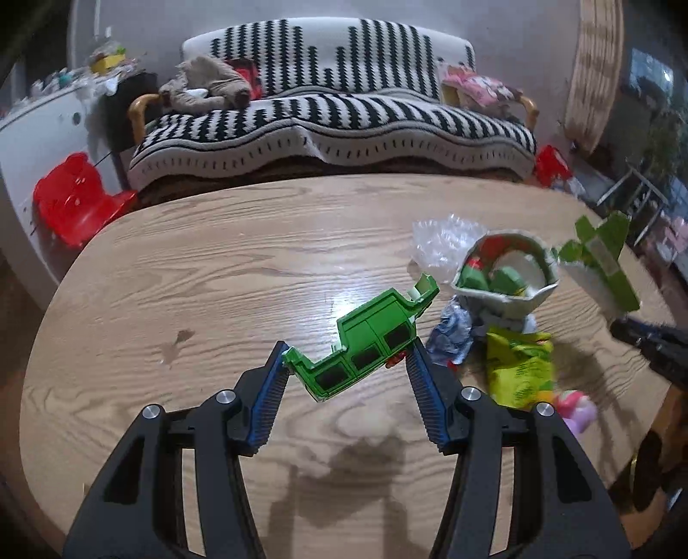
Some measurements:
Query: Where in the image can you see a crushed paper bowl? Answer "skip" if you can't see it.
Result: (508, 275)
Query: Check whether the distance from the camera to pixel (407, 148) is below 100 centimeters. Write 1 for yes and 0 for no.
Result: 1
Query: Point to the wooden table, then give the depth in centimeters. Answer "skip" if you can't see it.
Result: (215, 280), 25.8 centimeters
